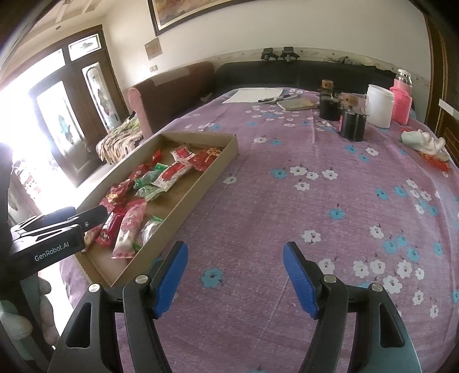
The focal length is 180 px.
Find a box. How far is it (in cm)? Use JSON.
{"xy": [96, 255], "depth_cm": 19.4}
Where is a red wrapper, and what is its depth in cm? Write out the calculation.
Pixel: (203, 159)
Edge pixels: (194, 168), (215, 147)
Size in the image = √((215 - 194)² + (168 - 147)²) = 30 px
Physical size ≈ 4.9 cm
Depth = focal length × physical size / size in the image = 180 × 4.9 / 30 = 29.4 cm
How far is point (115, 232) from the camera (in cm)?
21.1
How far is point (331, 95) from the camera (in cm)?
35.0
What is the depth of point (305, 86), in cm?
115.3
